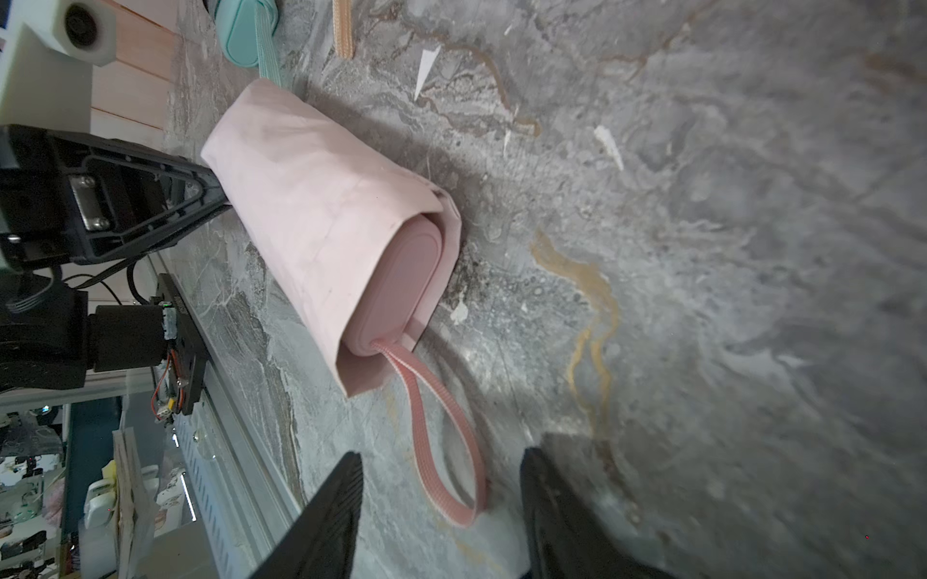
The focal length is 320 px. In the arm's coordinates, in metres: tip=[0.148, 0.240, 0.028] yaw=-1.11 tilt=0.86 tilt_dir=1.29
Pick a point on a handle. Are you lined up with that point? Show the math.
Handle: pixel (458, 513)
Where the gripper would land if it went straight down: (483, 450)
Gap right in the picture ≈ -0.009 m
Gap up in the picture ≈ -0.021 m
Picture right, in the arm's axes = (cos(yaw), sin(yaw)) = (cos(-1.11), sin(-1.11)) = (0.445, -0.896)
Picture up, in the arm's axes = (-sin(yaw), cos(yaw)) = (0.896, 0.445)
Move = gap right × picture right + gap up × picture up = -0.009 × (0.445, -0.896) + (-0.021) × (0.896, 0.445) = (-0.023, -0.001) m
Target = tip + move = (0.148, 0.240) + (-0.023, -0.001) = (0.125, 0.239) m
Distance to move = √((-0.023)² + (-0.001)²) = 0.023 m
Lined up (within 0.02 m)? 0.023 ≥ 0.02, so no
